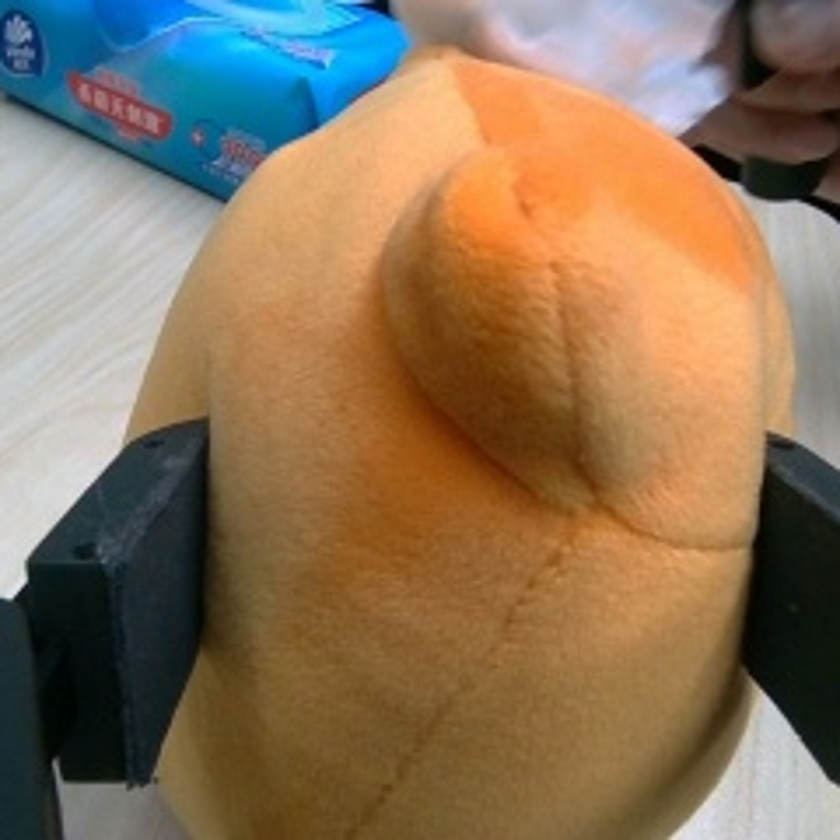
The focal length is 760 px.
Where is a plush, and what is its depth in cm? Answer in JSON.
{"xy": [474, 344], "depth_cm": 6.6}
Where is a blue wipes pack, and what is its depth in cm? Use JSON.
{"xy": [194, 78], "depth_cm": 29.7}
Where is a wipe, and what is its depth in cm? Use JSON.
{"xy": [621, 47], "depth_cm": 13.8}
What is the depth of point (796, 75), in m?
0.199
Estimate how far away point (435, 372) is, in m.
0.069
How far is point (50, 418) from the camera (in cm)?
21.9
